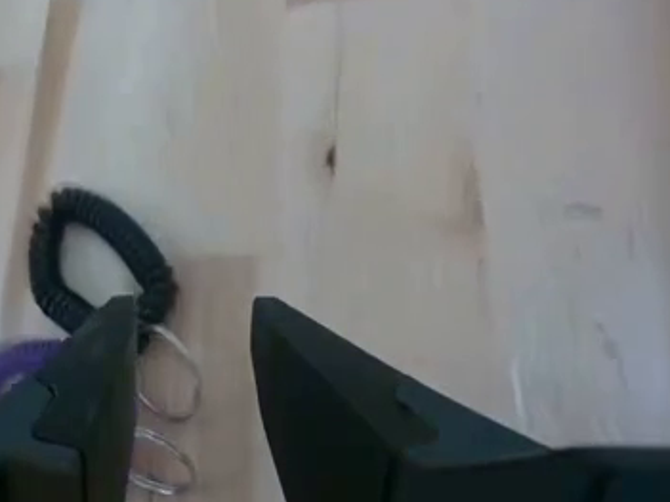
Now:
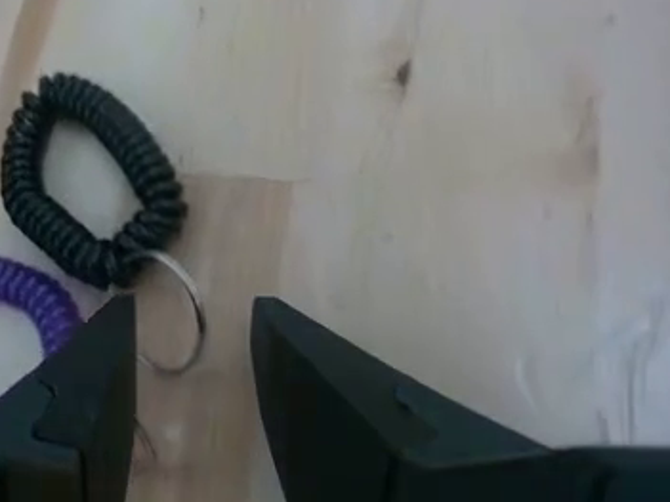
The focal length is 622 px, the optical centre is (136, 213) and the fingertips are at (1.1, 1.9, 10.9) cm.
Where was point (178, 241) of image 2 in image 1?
[173, 315]
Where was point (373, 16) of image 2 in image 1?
[301, 111]
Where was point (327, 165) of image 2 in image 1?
[280, 239]
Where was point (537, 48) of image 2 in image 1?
[428, 125]
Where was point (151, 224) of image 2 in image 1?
[151, 304]
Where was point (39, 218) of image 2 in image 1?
[64, 307]
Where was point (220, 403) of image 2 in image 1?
[219, 437]
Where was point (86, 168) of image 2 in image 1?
[96, 264]
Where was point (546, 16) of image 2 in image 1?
[433, 98]
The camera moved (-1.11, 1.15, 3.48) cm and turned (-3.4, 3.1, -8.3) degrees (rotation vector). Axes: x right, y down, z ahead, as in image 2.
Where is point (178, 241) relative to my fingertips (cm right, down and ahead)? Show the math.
In image 1: (173, 315)
Lens distortion: small
Corrected for the turn = (173, 315) rotated by (3.4, -3.1, 8.3) degrees = (127, 279)
Shift in x = 127 - 178 = -51 px
Pixels from centre = 127 - 136 = -9 px
Depth = (focal length × move right - pixels from centre × move ahead) / shift = (622 × (-1.11) - (-9) × 3.48) / (-51) = (-690.42 - (-31.32)) / (-51) = -659.1 / (-51) = 12.9 cm
Right of the camera = (x - centre x) × depth / focal length = (178 - 136) × 12.9 / 622 = 0.9 cm
Down from the camera = (y - centre y) × depth / focal length = (241 - 213) × 12.9 / 622 = 0.6 cm
From the fingertips = (right, down, depth) - fingertips = (0.9, 0.6, 12.9) - (1.1, 1.9, 10.9) = (-0.2, -1.3, 2.0) cm
If I closed now, would that point be between the fingertips? no
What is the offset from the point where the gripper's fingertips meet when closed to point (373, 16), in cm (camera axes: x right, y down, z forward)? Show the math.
In image 1: (301, 111)
Lens distortion: small
Corrected for the turn = (301, 111) rotated by (3.4, -3.1, 8.3) degrees = (283, 97)
Shift in x = 283 - 373 = -90 px
Pixels from centre = 283 - 136 = 147 px
Depth = (focal length × move right - pixels from centre × move ahead) / shift = (622 × (-1.11) - 147 × 3.48) / (-90) = (-690.42 - 511.56) / (-90) = -1201.98 / (-90) = 13.4 cm
Right of the camera = (x - centre x) × depth / focal length = (373 - 136) × 13.4 / 622 = 5.1 cm
Down from the camera = (y - centre y) × depth / focal length = (16 - 213) × 13.4 / 622 = -4.2 cm
From the fingertips = (right, down, depth) - fingertips = (5.1, -4.2, 13.4) - (1.1, 1.9, 10.9) = (4.0, -6.1, 2.5) cm
If I closed now, would that point be between the fingertips? no
